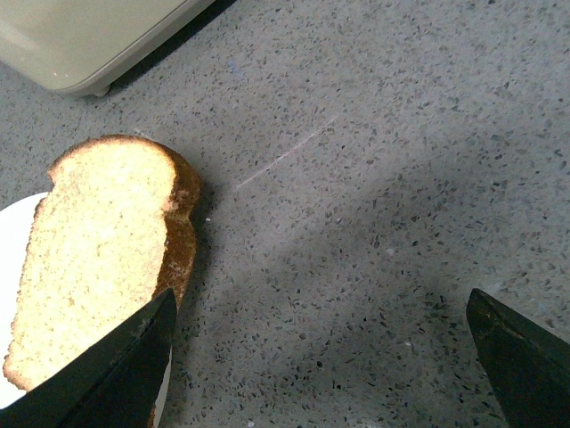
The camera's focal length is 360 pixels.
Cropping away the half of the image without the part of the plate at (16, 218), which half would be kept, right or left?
Left

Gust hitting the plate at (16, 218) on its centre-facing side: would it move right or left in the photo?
Left

